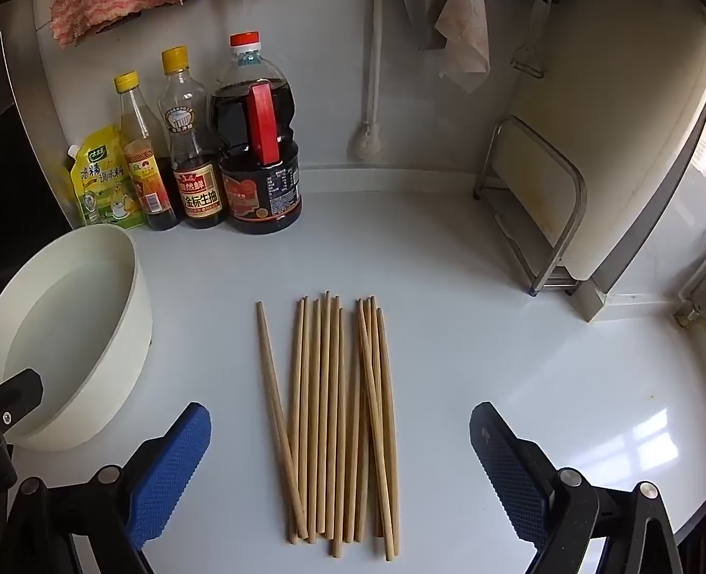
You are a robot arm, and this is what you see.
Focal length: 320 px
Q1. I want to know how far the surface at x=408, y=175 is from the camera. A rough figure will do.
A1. About 48 cm from the camera.

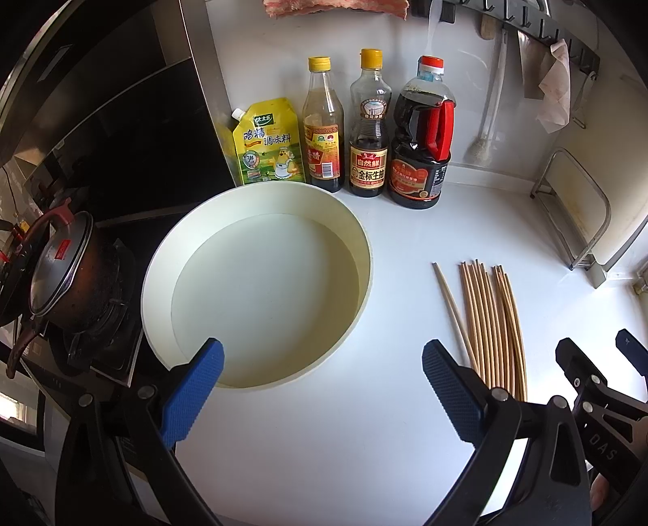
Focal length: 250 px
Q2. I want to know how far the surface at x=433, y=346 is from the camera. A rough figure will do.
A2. About 10 cm from the camera.

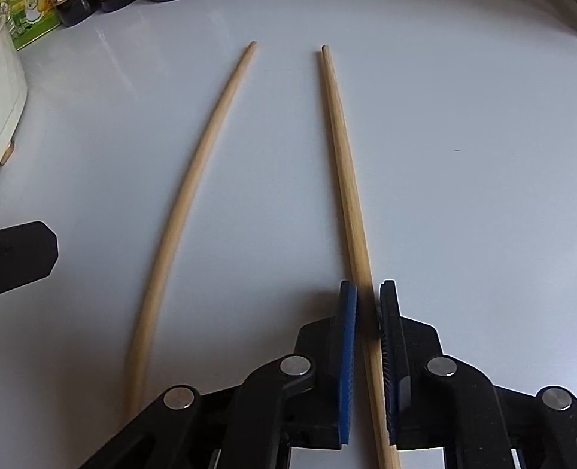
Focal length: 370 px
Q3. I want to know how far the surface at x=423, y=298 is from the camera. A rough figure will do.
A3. About 12 cm from the camera.

